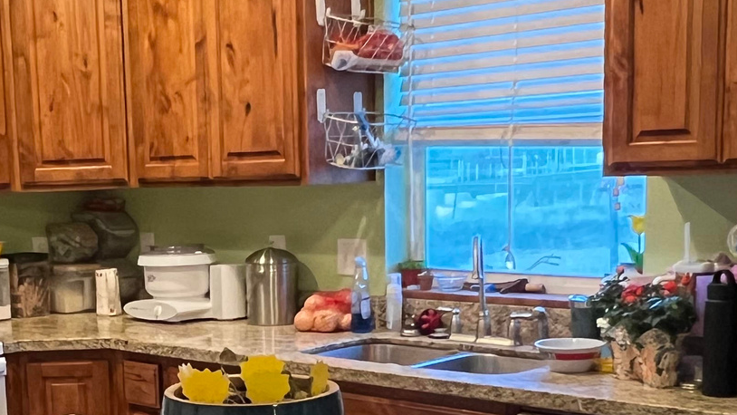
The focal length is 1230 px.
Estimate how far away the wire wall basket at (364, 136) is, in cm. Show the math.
Edge pixels: (324, 150), (400, 150)
Physical size ≈ 22.9 cm
Size in the image = 400 - 324 = 76 px
Depth = focal length × physical size / size in the image = 1230 × 22.9 / 76 = 370.6 cm
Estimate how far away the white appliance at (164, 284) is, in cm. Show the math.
Edge pixels: (124, 306), (211, 306)
Physical size ≈ 29.5 cm
Size in the image = 211 - 124 = 87 px
Depth = focal length × physical size / size in the image = 1230 × 29.5 / 87 = 417.1 cm
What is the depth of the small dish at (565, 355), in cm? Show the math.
Edge pixels: (534, 346), (605, 346)
Physical size ≈ 17.3 cm
Size in the image = 605 - 534 = 71 px
Depth = focal length × physical size / size in the image = 1230 × 17.3 / 71 = 299.7 cm
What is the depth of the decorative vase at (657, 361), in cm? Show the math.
Edge pixels: (658, 328), (658, 388)
Physical size ≈ 13.4 cm
Size in the image = 388 - 328 = 60 px
Depth = focal length × physical size / size in the image = 1230 × 13.4 / 60 = 274.7 cm
